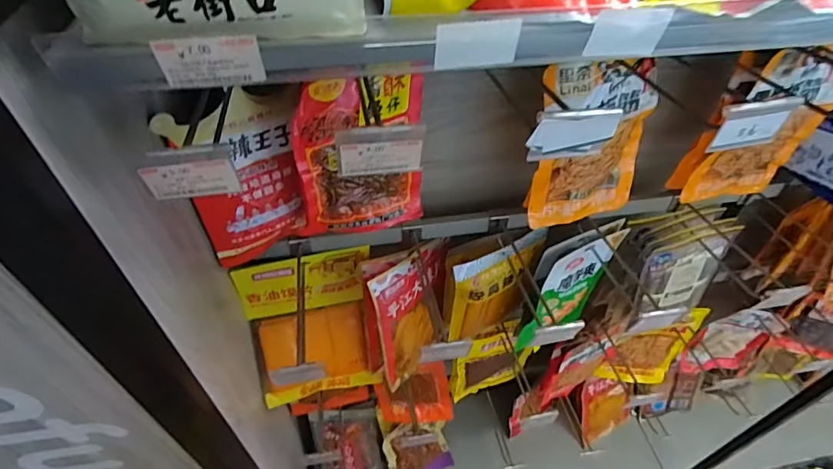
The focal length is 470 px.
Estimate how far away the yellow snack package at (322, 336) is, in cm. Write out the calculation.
Edge pixels: (302, 257), (333, 390)
Real span: about 22.6 cm
Span in the image = sqrt((333 - 302)^2 + (390 - 257)^2) = 137 px
Distance from the camera = focal length * real span / span in the image = 470 * 22.6 / 137 = 77.5 cm
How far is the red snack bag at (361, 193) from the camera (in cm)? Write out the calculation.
Edge pixels: (352, 78), (352, 232)
Real span: about 18.3 cm
Span in the image = 232 - 78 = 154 px
Distance from the camera = focal length * real span / span in the image = 470 * 18.3 / 154 = 55.9 cm
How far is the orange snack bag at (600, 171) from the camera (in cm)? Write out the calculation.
Edge pixels: (602, 61), (578, 220)
Real span: about 20.6 cm
Span in the image = sqrt((602 - 578)^2 + (220 - 61)^2) = 161 px
Distance from the camera = focal length * real span / span in the image = 470 * 20.6 / 161 = 60.1 cm
